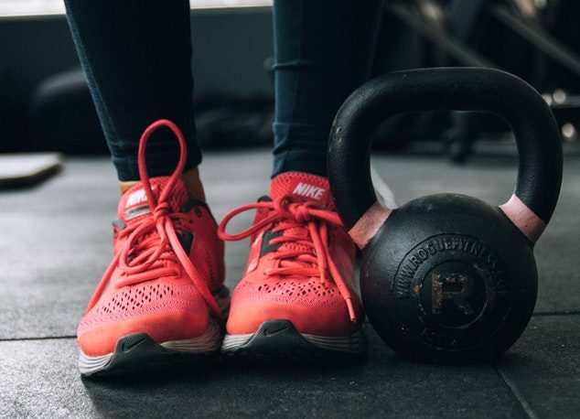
Q: Tell me the distance from the viewpoint to the black kettlebell near x=446, y=235. Measure in meters. A rough figure will do.
A: 0.69
Q: Edge to edge, how wide is the black kettlebell near x=446, y=235? Measure in meters. A rough figure will do.
A: 0.15
Q: What's the grasp width for the red running shoe near x=157, y=279? Measure in meters. A rough figure will do.
A: 0.10
Q: For my lab report, what is the width of the kettlebell handle? Measure in meters. A rough figure will do.
A: 0.17
Q: Figure out the length of the black kettlebell near x=446, y=235. Measure in meters. A rough figure will do.
A: 0.21
